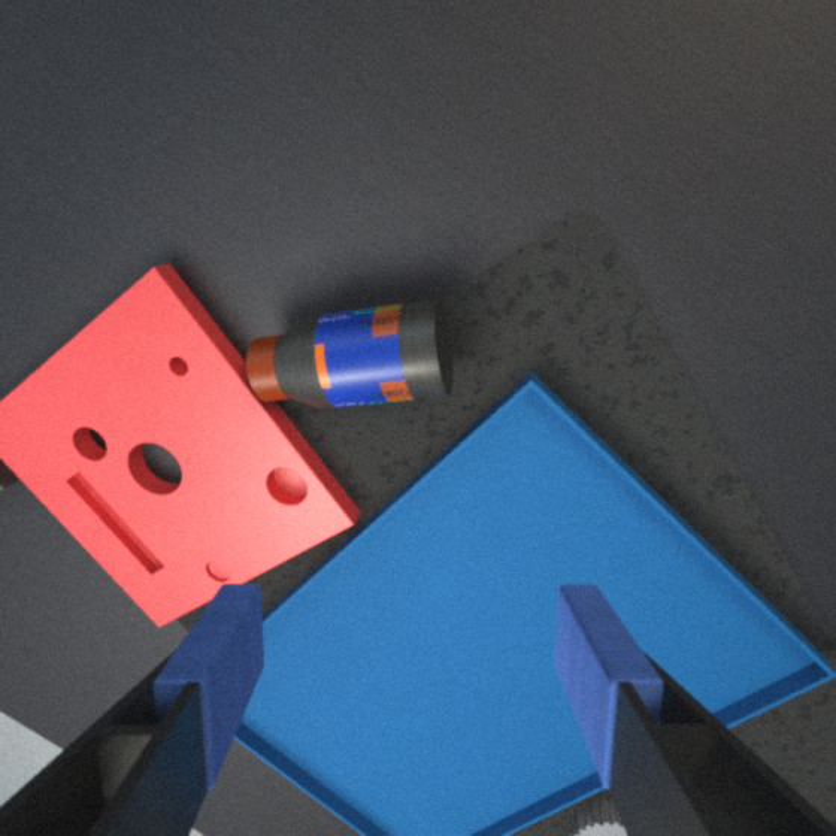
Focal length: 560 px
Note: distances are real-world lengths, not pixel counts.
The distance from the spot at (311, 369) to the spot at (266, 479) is 9 centimetres.
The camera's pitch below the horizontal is 66°.
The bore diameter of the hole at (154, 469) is 3 centimetres.
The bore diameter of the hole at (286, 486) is 2 centimetres.
